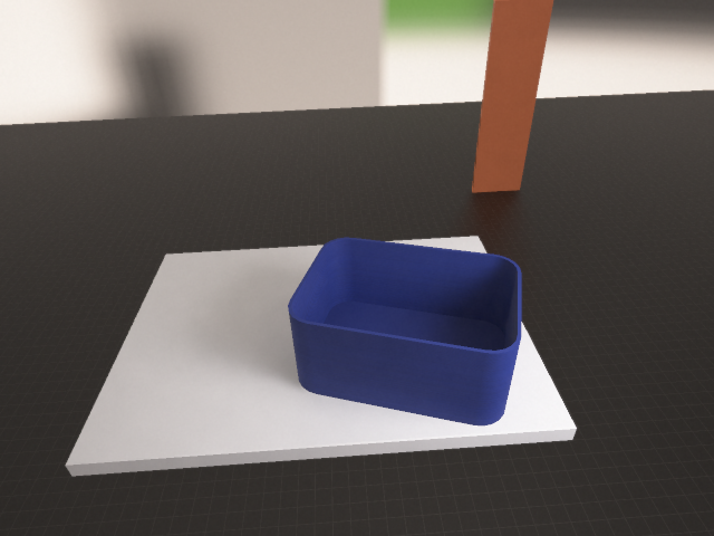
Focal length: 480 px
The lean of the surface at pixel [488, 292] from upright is 0 degrees.
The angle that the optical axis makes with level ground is 35 degrees.
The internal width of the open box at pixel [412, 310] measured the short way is 22 cm.
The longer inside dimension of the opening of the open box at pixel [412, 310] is 32 cm.
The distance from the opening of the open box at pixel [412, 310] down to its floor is 14 cm.
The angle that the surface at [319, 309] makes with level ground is 90 degrees.
